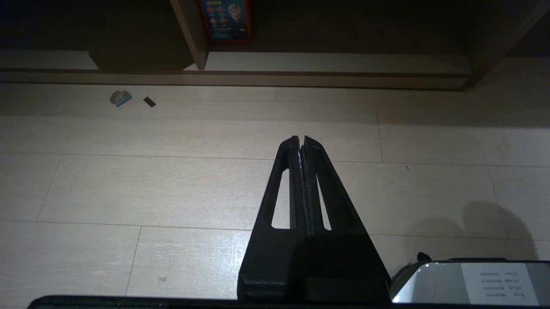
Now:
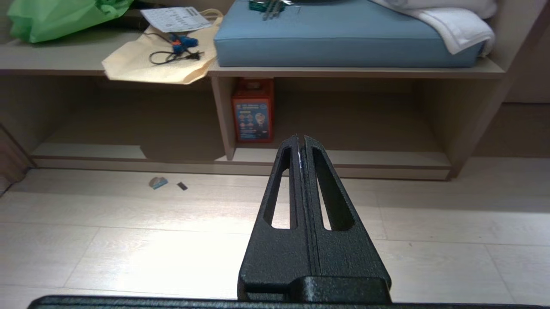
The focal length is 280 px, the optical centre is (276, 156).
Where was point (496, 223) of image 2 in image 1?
[506, 142]
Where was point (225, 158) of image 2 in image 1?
[195, 66]
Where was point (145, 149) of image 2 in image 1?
[96, 57]
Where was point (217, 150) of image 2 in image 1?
[184, 56]
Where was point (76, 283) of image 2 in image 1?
[49, 217]
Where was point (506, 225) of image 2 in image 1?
[517, 143]
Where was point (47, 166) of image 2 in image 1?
out of view
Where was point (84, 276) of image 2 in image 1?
[56, 209]
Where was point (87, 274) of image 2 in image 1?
[59, 208]
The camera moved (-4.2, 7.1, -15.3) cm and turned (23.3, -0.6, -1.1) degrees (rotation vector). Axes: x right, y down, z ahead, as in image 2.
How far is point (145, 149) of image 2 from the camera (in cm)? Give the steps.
Match in image 1: (96, 57)
Lens distortion: small
Without the rotation = (96, 57) rotated by (-23.3, 0.6, 1.1) degrees = (111, 172)
Parallax in x = 111 − 145 = -34 px
Pixels from centre = 111 − 276 = -165 px
Depth = (focal length × move right − pixels from centre × move ahead) ÷ parallax = (280 × (-4.2) − (-165) × (-15.3)) ÷ (-34) = (-1176 − 2524.5) ÷ (-34) = -3700.5 ÷ (-34) = 108.8 cm
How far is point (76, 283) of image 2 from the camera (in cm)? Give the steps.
Match in image 1: (49, 217)
Lens distortion: small
Without the rotation = (49, 217) rotated by (-23.3, 0.6, 1.1) degrees = (8, 349)
Parallax in x = 8 − 76 = -68 px
Pixels from centre = 8 − 276 = -268 px
Depth = (focal length × move right − pixels from centre × move ahead) ÷ parallax = (280 × (-4.2) − (-268) × (-15.3)) ÷ (-68) = (-1176 − 4100.4) ÷ (-68) = -5276.4 ÷ (-68) = 77.6 cm
